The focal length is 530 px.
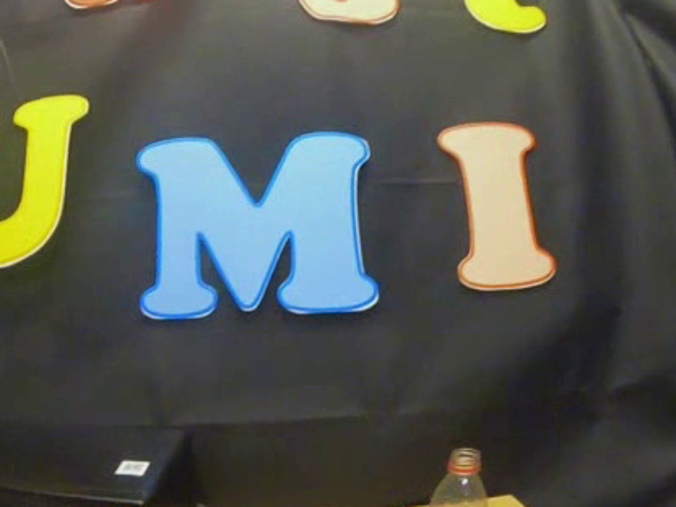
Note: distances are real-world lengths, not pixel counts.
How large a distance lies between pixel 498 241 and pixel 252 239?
1.217ft

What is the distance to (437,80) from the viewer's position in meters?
0.823

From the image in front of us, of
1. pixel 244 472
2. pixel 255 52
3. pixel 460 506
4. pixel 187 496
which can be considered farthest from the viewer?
pixel 255 52

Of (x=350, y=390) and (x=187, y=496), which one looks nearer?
(x=187, y=496)

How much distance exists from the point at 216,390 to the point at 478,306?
404mm

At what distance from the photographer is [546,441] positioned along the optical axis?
73.9 cm

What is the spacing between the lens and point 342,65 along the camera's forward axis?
0.799 metres

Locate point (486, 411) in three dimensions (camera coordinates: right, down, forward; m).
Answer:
(0.232, 0.262, 0.731)

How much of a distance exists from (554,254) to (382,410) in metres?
0.391

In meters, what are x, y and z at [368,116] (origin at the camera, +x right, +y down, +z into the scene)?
(0.052, -0.242, 0.786)

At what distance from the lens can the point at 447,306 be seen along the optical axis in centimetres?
74.8

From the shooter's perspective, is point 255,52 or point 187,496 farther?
point 255,52

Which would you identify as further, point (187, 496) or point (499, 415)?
point (499, 415)

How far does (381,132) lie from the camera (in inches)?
30.86

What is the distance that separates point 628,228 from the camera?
81.3 centimetres

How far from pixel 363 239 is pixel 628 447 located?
0.616 meters

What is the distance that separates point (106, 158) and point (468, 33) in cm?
67.3

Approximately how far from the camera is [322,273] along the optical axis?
0.721 metres

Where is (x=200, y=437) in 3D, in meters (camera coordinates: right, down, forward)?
(-0.186, 0.290, 0.662)

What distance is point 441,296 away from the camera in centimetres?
74.9

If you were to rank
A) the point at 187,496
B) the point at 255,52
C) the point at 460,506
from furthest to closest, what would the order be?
1. the point at 255,52
2. the point at 187,496
3. the point at 460,506

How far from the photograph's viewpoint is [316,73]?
0.788m

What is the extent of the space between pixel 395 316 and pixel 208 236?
0.291 meters
